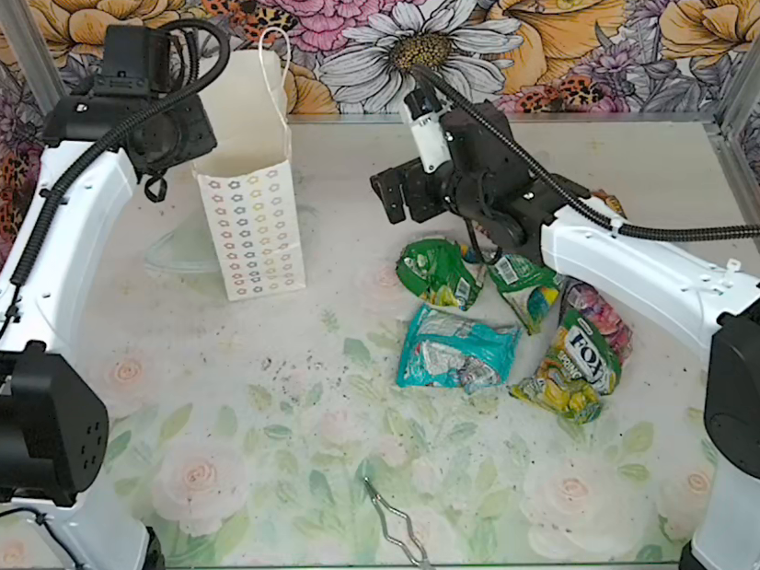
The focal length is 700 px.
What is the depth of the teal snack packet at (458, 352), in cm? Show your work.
Real size ≈ 9.7 cm
Edge pixels: (450, 388), (467, 315)
Apparent size = √((467 − 450)² + (388 − 315)²) = 75 px
Depth = focal length × real size / apparent size = 700 × 9.7 / 75 = 90.5 cm
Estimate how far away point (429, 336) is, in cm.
92.3
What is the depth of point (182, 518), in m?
0.823
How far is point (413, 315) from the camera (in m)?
0.982
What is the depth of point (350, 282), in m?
1.031
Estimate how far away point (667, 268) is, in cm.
55.2
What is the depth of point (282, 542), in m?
0.803
